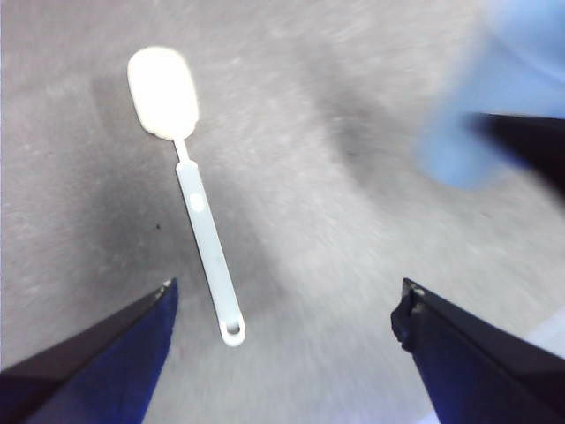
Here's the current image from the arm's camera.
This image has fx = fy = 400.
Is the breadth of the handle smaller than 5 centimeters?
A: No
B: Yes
B

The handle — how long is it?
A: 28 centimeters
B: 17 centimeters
B

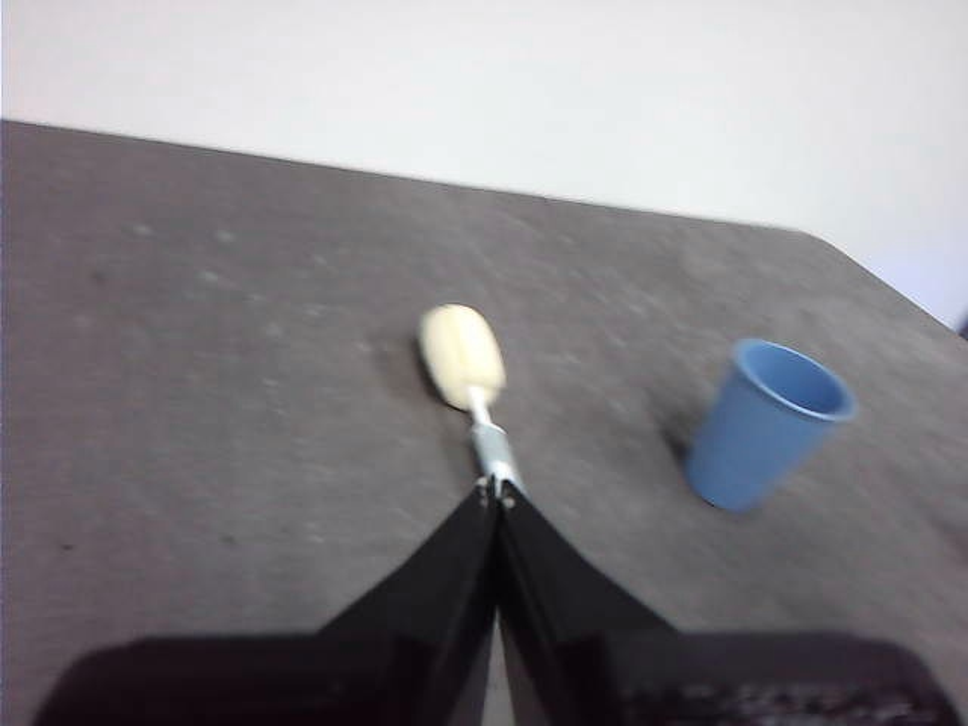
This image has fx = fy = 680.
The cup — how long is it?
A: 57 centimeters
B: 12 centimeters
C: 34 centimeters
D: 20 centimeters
B

